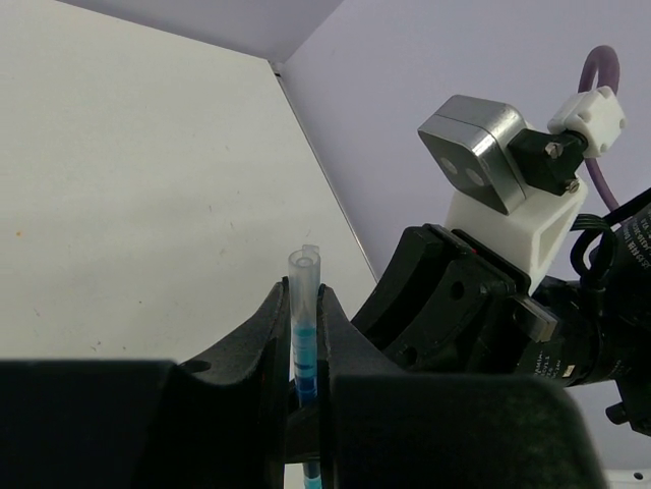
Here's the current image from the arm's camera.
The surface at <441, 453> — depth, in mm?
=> about 30 millimeters
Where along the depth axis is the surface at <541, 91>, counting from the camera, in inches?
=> about 23.4 inches
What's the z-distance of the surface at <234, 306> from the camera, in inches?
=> about 19.3 inches
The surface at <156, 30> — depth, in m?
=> about 0.590 meters
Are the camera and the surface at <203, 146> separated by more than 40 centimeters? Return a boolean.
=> true
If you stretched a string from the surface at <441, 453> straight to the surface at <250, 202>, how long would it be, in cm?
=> about 57.5 centimeters
